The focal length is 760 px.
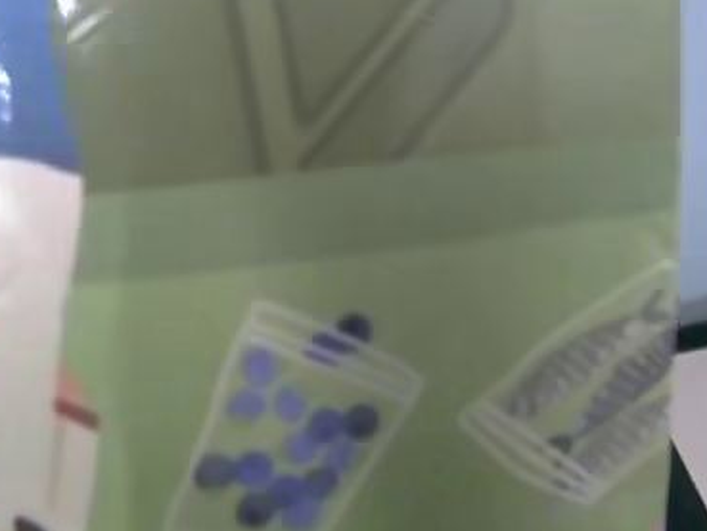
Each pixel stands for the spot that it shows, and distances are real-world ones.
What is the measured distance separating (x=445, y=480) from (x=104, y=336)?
34 mm

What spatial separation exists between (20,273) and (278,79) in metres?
0.03

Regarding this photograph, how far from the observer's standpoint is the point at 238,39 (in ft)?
0.20

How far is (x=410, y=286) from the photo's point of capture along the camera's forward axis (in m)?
0.07

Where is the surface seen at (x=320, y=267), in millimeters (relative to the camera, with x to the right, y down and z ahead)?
(-3, 0, 67)

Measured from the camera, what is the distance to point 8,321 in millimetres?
69

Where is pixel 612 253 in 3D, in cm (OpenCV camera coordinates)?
(2.2, -0.1, 6.7)

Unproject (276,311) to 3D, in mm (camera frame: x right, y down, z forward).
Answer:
(-7, 4, 68)

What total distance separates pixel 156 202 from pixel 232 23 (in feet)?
0.06

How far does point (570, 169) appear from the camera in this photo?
0.07 m

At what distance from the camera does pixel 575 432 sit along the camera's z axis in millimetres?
71

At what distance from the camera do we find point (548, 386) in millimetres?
70

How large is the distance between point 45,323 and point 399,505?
0.122 ft

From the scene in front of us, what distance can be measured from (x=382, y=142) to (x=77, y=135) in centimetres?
2.7

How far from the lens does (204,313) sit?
0.222 ft

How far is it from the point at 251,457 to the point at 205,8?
0.04 metres

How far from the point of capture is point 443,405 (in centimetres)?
7.1

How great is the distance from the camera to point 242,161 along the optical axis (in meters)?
0.07
